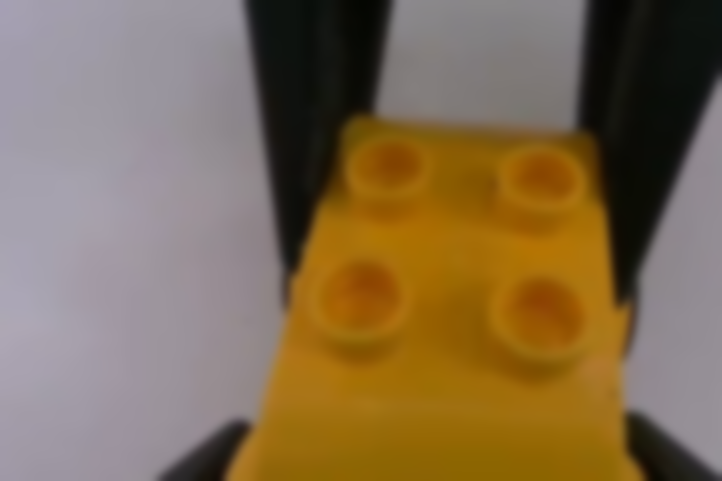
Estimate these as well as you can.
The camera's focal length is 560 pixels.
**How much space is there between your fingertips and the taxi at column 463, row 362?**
4.7 centimetres

